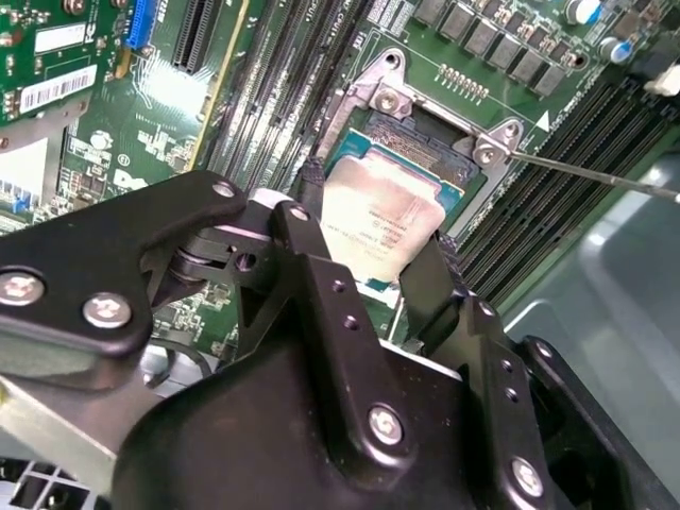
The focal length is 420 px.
Is the cpu at x=377, y=219 nearer to the camera than the surface at x=649, y=169, or the other way round?
cpu at x=377, y=219
Is the surface at x=478, y=74 nearer to the camera than the thin lever rod at x=595, y=176, or the other way round?
thin lever rod at x=595, y=176
Is the surface at x=293, y=336 nearer to the camera than the surface at x=375, y=50, or the other way round?
surface at x=293, y=336
What's the length of the vector from the cpu at x=377, y=219 to the thin lever rod at x=595, y=176, in mm? Just the number.
69
Checking: how far is the surface at x=362, y=36 from my camera right now, in mm? Just the number.
151
please estimate depth for the surface at x=589, y=356
Give it in mm. Just the number.
171
How far back from the lens is the surface at x=336, y=43, in mm? Just the number.
152
Not the pixel distance, the real one: how far is the surface at x=336, y=43 from the surface at x=478, y=74, in mm? Just the number.
55
